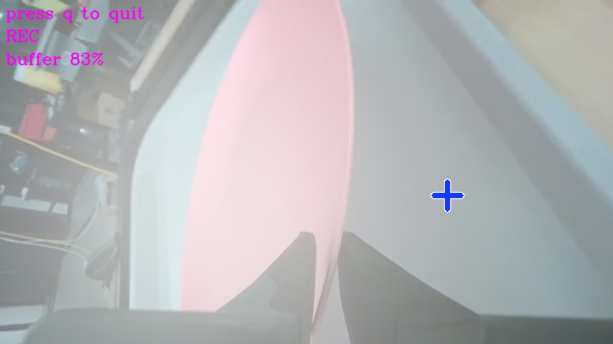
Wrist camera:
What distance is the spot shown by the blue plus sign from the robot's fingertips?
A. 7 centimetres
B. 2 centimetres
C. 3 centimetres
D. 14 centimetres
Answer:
A
